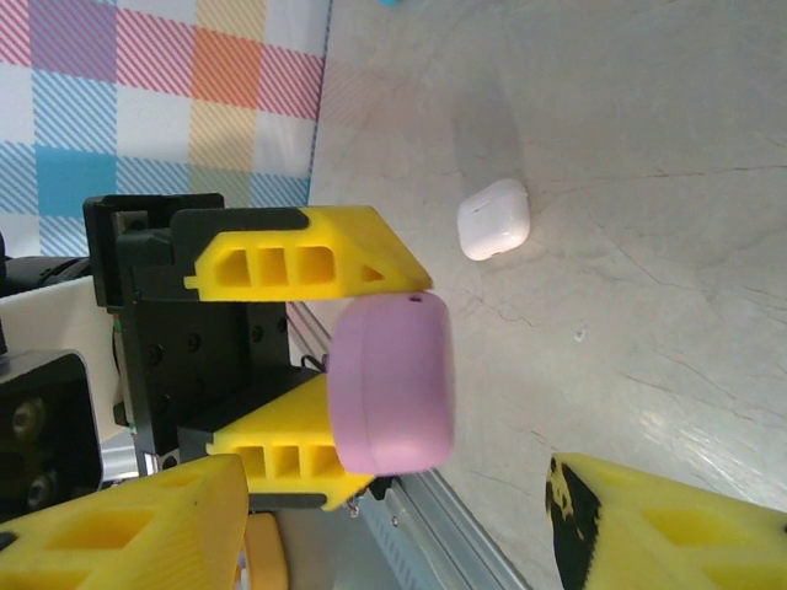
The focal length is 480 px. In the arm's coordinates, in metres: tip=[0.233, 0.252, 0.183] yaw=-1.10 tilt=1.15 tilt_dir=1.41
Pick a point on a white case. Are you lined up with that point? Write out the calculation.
White case: pixel (493, 219)
Going straight down, the gripper lands: right of the image
Gap right in the image ~ -0.145 m
Gap up in the image ~ 0.107 m
Image right, in the arm's axes = (cos(yaw), sin(yaw)) = (cos(-1.10), sin(-1.10)) = (0.454, -0.891)
Image up, in the arm's axes = (-sin(yaw), cos(yaw)) = (0.891, 0.454)
Move = gap right * image right + gap up * image up = -0.145 * (0.454, -0.891) + 0.107 * (0.891, 0.454) = (0.030, 0.178) m
Goal = tip + move = (0.233, 0.252) + (0.030, 0.178) = (0.263, 0.430) m
Distance to move = sqrt(0.030**2 + 0.178**2) = 0.181 m
Lined up (within 0.02 m)? 0.181 >= 0.02, so no
